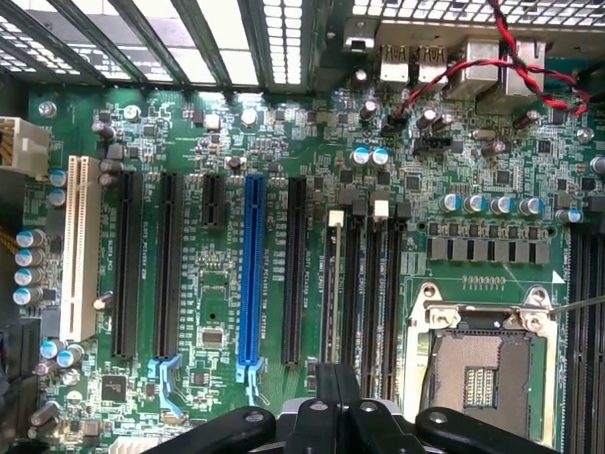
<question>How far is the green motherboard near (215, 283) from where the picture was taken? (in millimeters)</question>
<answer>196 millimeters</answer>
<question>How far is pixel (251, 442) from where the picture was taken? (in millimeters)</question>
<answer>92 millimeters</answer>
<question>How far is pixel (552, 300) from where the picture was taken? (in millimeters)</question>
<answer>198 millimeters</answer>
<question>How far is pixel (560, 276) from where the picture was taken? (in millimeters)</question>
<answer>198 millimeters</answer>
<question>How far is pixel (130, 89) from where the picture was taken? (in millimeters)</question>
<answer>197 millimeters</answer>
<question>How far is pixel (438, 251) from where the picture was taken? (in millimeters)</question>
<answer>192 millimeters</answer>
